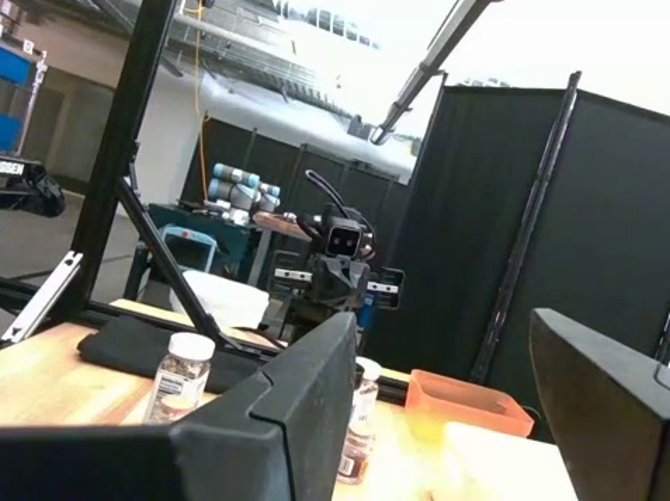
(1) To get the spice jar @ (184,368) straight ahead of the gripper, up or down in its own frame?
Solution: Down
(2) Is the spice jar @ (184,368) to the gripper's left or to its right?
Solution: left
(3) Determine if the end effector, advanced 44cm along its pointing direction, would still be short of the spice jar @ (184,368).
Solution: No
